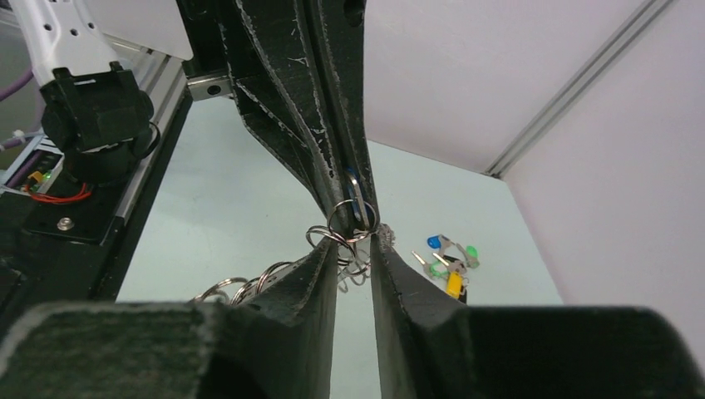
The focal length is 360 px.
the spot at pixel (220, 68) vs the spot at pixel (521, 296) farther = The spot at pixel (521, 296)
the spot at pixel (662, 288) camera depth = 53.0 cm
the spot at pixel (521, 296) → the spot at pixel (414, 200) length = 25.1 cm
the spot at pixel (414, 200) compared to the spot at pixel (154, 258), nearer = The spot at pixel (154, 258)
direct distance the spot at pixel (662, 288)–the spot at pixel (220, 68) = 66.6 cm
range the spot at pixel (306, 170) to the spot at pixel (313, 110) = 3.8 cm
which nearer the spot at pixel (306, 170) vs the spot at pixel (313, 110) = The spot at pixel (313, 110)
